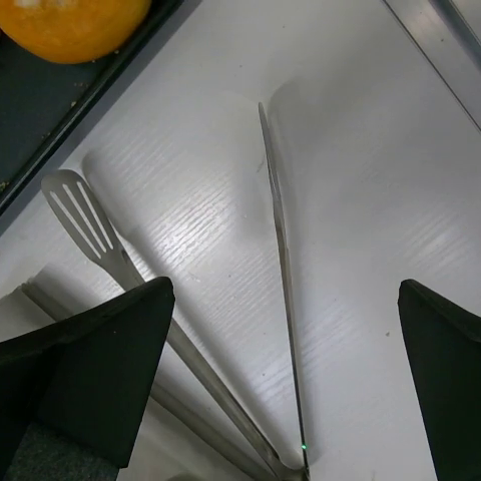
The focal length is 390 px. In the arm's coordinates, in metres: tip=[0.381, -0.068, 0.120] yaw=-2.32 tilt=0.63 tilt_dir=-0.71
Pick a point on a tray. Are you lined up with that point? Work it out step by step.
Tray: pixel (28, 100)
Going straight down, the gripper lands at: (296, 227)
Gap right in the image ≈ -0.159 m
Gap up in the image ≈ 0.076 m
Image right, in the arm's axes = (cos(yaw), sin(yaw)) = (cos(-2.32), sin(-2.32)) = (-0.681, -0.732)
Image up, in the arm's axes = (-sin(yaw), cos(yaw)) = (0.732, -0.681)
Move = gap right * image right + gap up * image up = -0.159 * (-0.681, -0.732) + 0.076 * (0.732, -0.681) = (0.164, 0.065) m
Goal = tip + move = (0.381, -0.068) + (0.164, 0.065) = (0.545, -0.003) m
Length of the move = sqrt(0.164^2 + 0.065^2) = 0.176 m
Lined up (within 0.02 m)? 0.176 >= 0.02, so no
